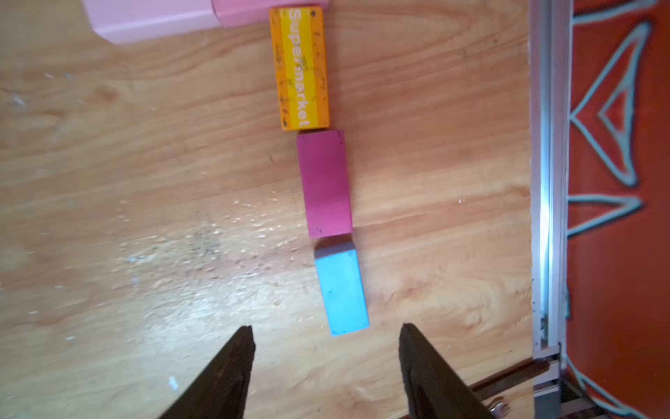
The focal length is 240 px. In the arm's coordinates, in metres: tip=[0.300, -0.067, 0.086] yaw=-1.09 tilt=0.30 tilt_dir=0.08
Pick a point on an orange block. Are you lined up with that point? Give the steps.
Orange block: at (300, 69)
Going straight down, the gripper lands at: (319, 268)
Offset right in the picture ~ -0.010 m
Offset up in the picture ~ 0.112 m
Picture right, in the arm's axes = (cos(yaw), sin(yaw)) = (cos(-1.09), sin(-1.09)) = (0.462, -0.887)
Picture up, in the arm's axes = (-sin(yaw), cos(yaw)) = (0.887, 0.462)
Move = offset right * picture right + offset up * picture up = -0.010 * (0.462, -0.887) + 0.112 * (0.887, 0.462) = (0.095, 0.061) m
Target = tip + move = (0.300, -0.067) + (0.095, 0.061) = (0.395, -0.006) m
Length of the move = sqrt(0.095**2 + 0.061**2) = 0.113 m
Lined up (within 0.02 m)? 0.113 >= 0.02, so no
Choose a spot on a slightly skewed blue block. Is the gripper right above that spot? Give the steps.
Slightly skewed blue block: at (342, 292)
Going straight down, the gripper lands at: (319, 268)
Offset right in the picture ~ 0.016 m
Offset up in the picture ~ -0.017 m
Picture right, in the arm's axes = (cos(yaw), sin(yaw)) = (cos(-1.09), sin(-1.09)) = (0.462, -0.887)
Picture up, in the arm's axes = (-sin(yaw), cos(yaw)) = (0.887, 0.462)
Move = offset right * picture right + offset up * picture up = 0.016 * (0.462, -0.887) + (-0.017) * (0.887, 0.462) = (-0.008, -0.022) m
Target = tip + move = (0.300, -0.067) + (-0.008, -0.022) = (0.292, -0.089) m
Length of the move = sqrt((-0.008)**2 + (-0.022)**2) = 0.023 m
Lined up (within 0.02 m)? 0.023 >= 0.02, so no
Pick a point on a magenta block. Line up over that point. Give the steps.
Magenta block: at (325, 183)
Going straight down, the gripper lands at: (319, 268)
Offset right in the picture ~ 0.004 m
Offset up in the picture ~ 0.052 m
Picture right, in the arm's axes = (cos(yaw), sin(yaw)) = (cos(-1.09), sin(-1.09)) = (0.462, -0.887)
Picture up, in the arm's axes = (-sin(yaw), cos(yaw)) = (0.887, 0.462)
Move = offset right * picture right + offset up * picture up = 0.004 * (0.462, -0.887) + 0.052 * (0.887, 0.462) = (0.048, 0.020) m
Target = tip + move = (0.300, -0.067) + (0.048, 0.020) = (0.348, -0.047) m
Length of the move = sqrt(0.048**2 + 0.020**2) = 0.052 m
Lined up before moving (within 0.02 m)? 0.052 >= 0.02, so no
